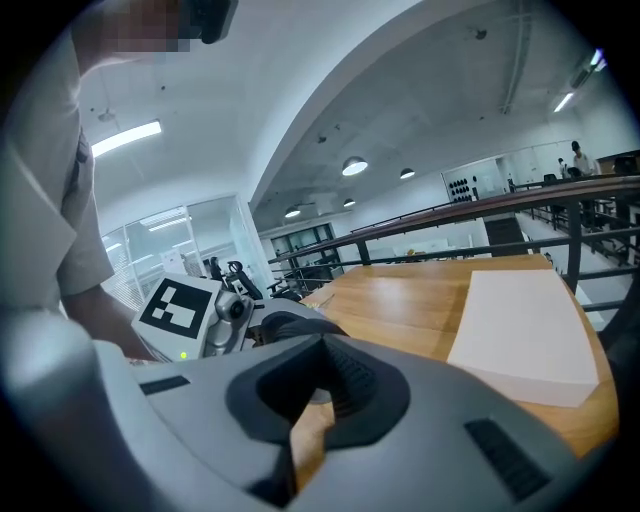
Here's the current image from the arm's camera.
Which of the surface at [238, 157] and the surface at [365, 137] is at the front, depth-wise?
Pretty sure it's the surface at [238, 157].
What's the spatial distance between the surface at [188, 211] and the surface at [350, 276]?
~2.91 m
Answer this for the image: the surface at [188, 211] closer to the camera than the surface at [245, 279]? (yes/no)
no
